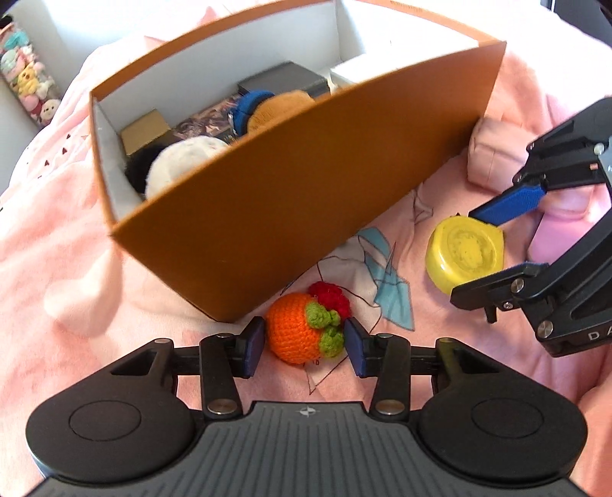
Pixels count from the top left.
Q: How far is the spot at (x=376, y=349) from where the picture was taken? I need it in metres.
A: 0.106
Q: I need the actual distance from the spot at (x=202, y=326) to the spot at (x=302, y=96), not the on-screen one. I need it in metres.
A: 0.175
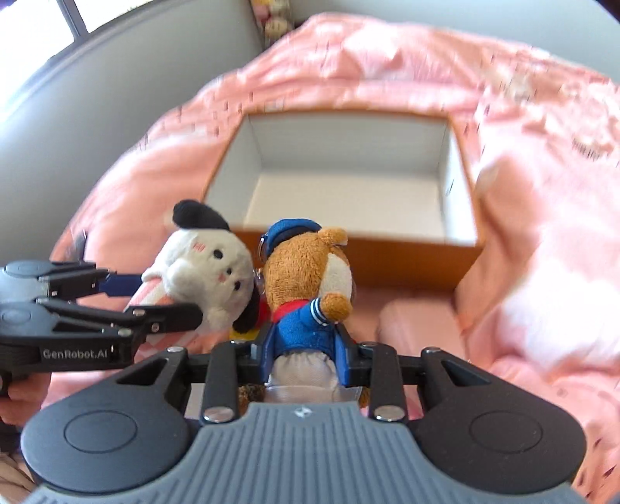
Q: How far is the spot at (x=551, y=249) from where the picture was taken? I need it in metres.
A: 0.212
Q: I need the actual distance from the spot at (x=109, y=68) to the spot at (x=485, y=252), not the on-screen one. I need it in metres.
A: 1.603
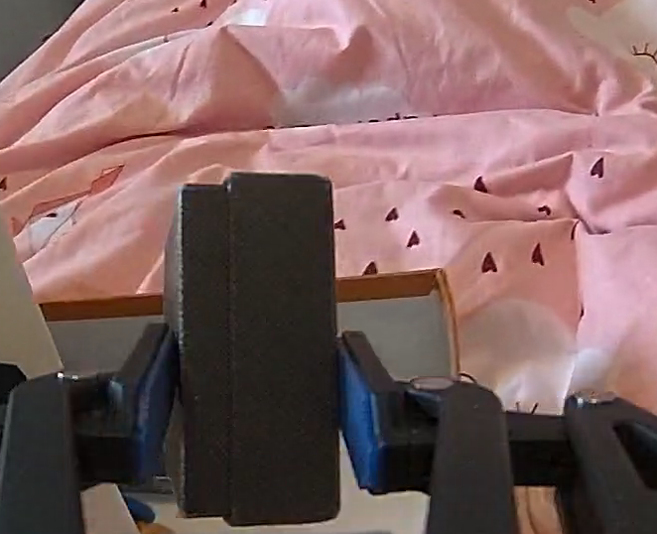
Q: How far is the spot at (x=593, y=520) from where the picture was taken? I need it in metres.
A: 0.068
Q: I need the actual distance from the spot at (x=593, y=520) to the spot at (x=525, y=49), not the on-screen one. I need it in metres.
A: 0.590
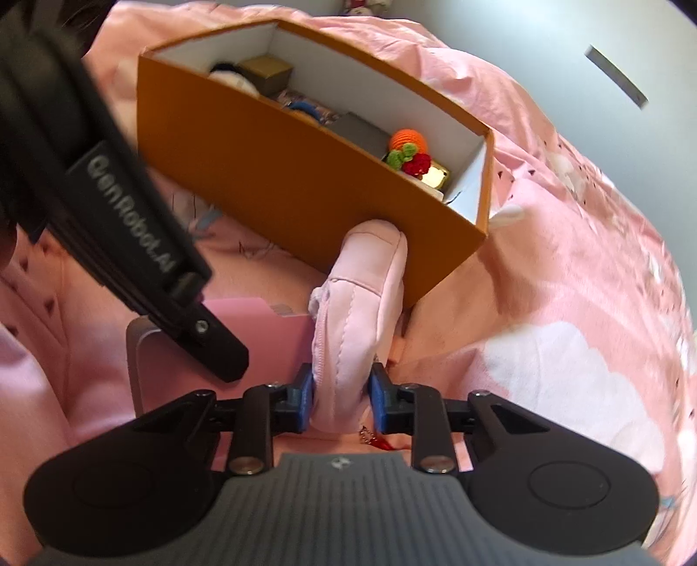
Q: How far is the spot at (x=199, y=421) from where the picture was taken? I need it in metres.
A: 0.072
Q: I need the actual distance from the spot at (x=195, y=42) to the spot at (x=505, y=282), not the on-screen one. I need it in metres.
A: 0.361
